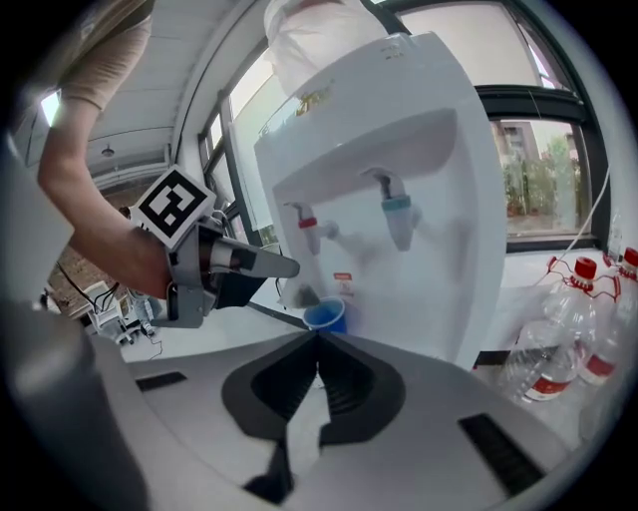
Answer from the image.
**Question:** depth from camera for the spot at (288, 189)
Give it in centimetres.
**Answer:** Roughly 20.5 centimetres from the viewpoint.

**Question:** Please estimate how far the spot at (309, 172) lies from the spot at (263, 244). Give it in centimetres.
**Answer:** Roughly 151.6 centimetres in a straight line.

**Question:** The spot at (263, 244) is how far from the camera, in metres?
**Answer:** 1.561 metres, roughly.

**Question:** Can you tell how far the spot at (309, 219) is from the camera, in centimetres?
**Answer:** Around 17.7 centimetres.

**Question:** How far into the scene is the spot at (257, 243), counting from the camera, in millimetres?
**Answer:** Looks like 1517 millimetres.

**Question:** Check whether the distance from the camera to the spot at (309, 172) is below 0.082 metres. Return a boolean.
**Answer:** false

